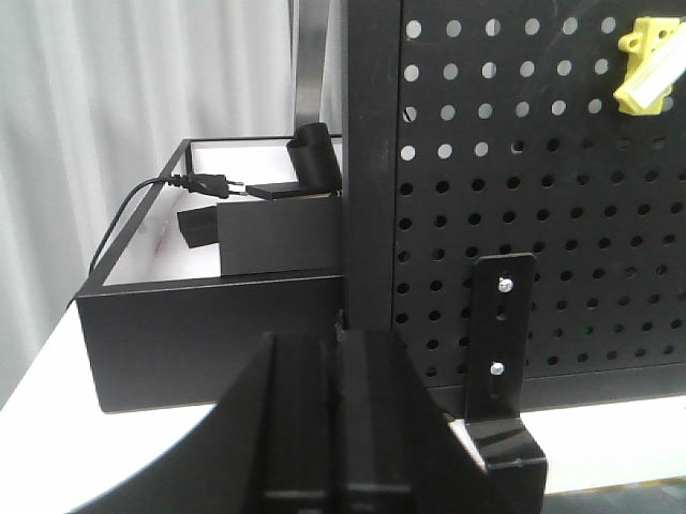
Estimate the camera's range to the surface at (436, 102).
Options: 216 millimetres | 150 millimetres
216 millimetres

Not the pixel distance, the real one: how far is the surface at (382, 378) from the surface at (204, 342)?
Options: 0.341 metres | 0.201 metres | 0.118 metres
0.201 metres

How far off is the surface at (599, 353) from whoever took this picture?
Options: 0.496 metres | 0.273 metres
0.273 metres

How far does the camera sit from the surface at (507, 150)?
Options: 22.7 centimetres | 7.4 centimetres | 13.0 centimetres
22.7 centimetres

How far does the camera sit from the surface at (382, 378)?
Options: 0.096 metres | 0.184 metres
0.096 metres

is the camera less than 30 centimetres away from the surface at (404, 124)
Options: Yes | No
Yes

